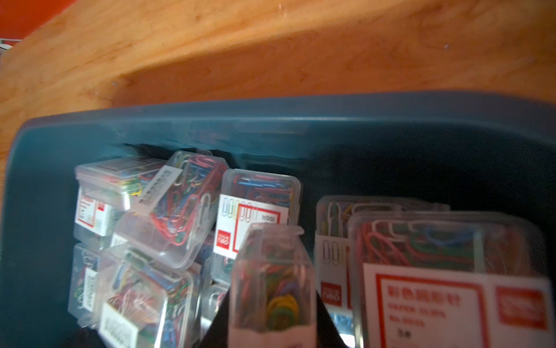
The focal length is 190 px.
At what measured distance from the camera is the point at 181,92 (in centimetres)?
19.2

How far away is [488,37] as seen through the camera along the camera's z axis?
0.098 m

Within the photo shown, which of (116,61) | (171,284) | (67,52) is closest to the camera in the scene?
(171,284)

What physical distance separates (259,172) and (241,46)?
0.360 feet

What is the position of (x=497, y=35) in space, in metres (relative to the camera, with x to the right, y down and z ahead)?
(0.113, -0.063, 0.097)

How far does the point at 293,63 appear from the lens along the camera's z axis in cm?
14.3

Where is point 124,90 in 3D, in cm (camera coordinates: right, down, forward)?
(-17.8, -9.0, 23.4)

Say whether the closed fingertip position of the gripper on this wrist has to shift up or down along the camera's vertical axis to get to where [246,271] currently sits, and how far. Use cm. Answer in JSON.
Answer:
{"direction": "up", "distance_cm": 2.2}

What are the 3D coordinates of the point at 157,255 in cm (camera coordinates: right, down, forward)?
(-6.8, 4.7, 11.5)

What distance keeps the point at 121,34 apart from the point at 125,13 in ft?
0.081

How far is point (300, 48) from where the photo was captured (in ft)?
0.464

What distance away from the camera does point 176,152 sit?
0.456ft

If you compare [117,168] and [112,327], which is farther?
[117,168]

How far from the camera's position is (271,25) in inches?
5.95

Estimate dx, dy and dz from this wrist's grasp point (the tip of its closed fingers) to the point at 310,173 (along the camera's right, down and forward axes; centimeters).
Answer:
(2.2, -4.9, 1.9)

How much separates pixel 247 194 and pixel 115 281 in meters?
0.103

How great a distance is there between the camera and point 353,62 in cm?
12.6

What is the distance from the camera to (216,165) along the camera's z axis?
0.423 feet

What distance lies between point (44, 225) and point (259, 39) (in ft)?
0.857

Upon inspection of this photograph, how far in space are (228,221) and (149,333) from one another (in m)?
0.072

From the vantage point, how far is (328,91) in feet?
0.431

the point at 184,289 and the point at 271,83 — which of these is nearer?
the point at 184,289

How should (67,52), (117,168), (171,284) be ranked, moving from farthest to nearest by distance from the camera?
(67,52)
(117,168)
(171,284)

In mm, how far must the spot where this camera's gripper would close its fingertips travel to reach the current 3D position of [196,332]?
75

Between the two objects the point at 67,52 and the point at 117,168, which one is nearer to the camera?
the point at 117,168

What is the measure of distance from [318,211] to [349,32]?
0.110 metres

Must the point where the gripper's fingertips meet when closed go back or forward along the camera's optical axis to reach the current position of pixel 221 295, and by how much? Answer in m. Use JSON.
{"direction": "forward", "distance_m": 0.026}
